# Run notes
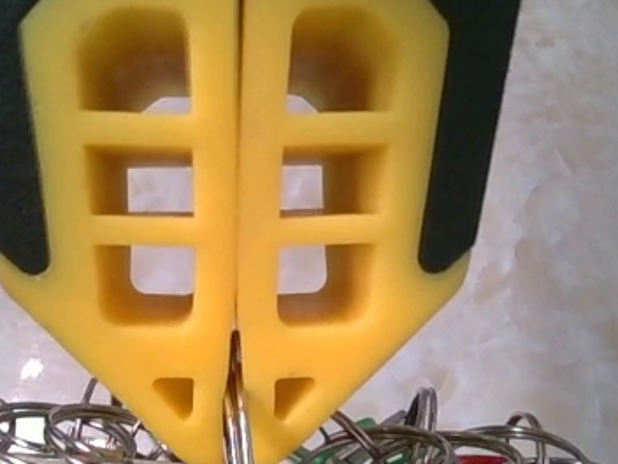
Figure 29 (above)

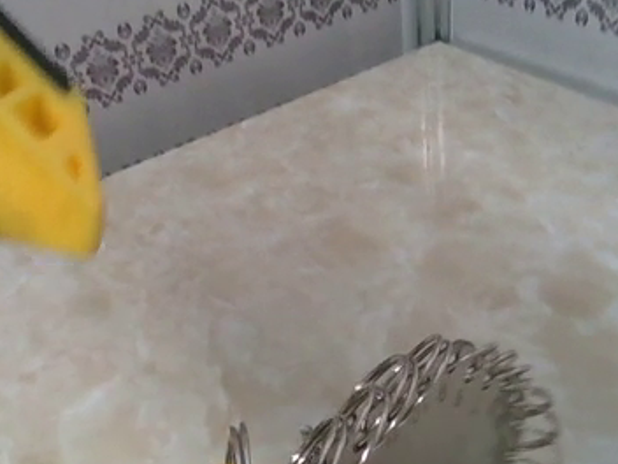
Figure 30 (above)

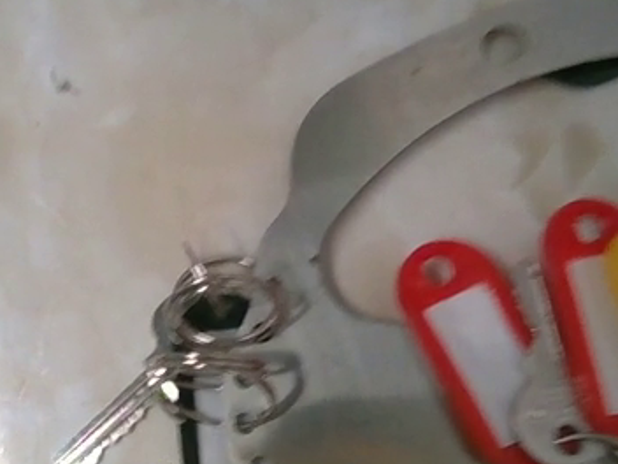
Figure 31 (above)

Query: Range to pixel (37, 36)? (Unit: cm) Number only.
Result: 16.8
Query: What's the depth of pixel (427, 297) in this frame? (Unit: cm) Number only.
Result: 14.1
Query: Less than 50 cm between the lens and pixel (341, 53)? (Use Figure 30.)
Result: No.
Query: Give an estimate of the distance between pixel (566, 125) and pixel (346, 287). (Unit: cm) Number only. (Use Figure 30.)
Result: 25.1
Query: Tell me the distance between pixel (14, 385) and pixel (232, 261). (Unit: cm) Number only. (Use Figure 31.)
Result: 5.5
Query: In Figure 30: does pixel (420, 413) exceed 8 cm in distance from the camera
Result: Yes.
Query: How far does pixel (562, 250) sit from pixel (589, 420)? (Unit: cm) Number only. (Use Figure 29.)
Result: 9.7
